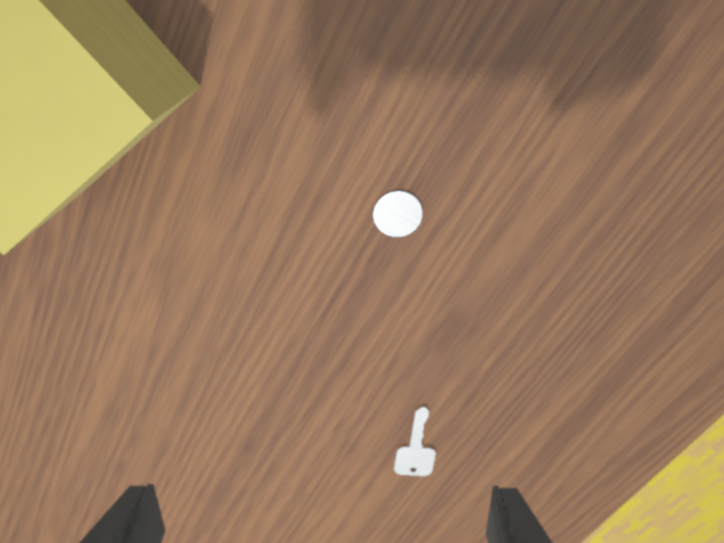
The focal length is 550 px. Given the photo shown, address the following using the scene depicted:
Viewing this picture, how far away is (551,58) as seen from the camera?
220 millimetres

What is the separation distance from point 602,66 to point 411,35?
7.8cm

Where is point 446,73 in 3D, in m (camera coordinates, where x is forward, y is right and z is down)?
(0.223, 0.034, -0.080)

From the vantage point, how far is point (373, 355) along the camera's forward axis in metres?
0.290

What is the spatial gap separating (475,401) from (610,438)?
0.282 ft

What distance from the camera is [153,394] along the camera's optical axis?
0.302 m

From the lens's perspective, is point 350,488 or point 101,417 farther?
point 350,488

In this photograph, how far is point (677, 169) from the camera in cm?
24.2

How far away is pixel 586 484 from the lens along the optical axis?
33.7 centimetres

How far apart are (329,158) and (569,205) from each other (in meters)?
0.110

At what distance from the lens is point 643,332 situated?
0.284 m

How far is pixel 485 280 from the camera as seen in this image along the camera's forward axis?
26.8 centimetres

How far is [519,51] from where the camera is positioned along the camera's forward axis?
21.9cm

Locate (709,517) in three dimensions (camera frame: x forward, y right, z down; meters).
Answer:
(1.515, 0.954, 0.674)

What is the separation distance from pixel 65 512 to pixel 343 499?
0.575ft

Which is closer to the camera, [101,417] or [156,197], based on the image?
[156,197]

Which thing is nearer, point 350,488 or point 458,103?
point 458,103
